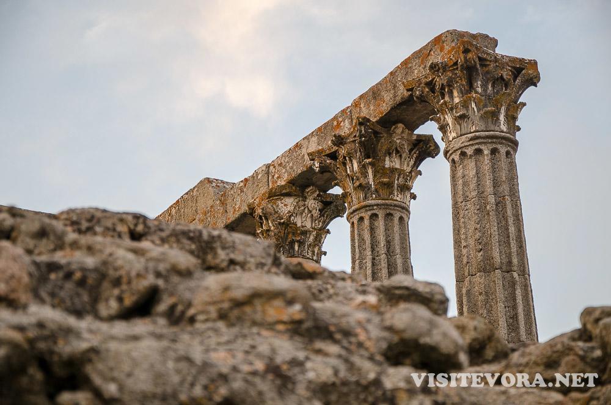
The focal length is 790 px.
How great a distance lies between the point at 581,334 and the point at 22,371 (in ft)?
9.05

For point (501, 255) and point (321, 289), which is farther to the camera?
point (501, 255)

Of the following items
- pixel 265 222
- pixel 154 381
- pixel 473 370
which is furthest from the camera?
pixel 265 222

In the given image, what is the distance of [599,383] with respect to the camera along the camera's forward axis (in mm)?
3787

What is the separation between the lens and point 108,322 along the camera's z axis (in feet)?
9.33

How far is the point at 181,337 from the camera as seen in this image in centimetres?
281

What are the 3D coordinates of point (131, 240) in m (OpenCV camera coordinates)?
(-0.77, 0.17, 3.50)

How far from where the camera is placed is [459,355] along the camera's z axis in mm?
3227

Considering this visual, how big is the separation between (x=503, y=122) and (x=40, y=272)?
866 cm

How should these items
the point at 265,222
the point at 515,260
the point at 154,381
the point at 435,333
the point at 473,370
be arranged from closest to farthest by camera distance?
the point at 154,381 → the point at 435,333 → the point at 473,370 → the point at 515,260 → the point at 265,222

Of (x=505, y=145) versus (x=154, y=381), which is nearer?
(x=154, y=381)

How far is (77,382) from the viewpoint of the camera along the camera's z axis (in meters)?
2.54

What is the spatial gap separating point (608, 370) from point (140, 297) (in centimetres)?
223

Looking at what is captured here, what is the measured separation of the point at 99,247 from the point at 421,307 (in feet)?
4.44

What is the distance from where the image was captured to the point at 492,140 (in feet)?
34.3

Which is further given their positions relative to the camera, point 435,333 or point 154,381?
point 435,333

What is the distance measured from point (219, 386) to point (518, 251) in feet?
25.5

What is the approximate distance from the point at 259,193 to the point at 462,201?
7692 millimetres

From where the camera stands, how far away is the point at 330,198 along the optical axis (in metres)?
16.8

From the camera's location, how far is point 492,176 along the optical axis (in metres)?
10.2

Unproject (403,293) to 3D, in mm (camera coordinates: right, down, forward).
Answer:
(449, 417, 3631)

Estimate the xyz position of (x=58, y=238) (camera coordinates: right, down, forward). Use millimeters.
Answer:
(-1000, 146, 3213)

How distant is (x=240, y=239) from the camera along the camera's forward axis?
3711 millimetres
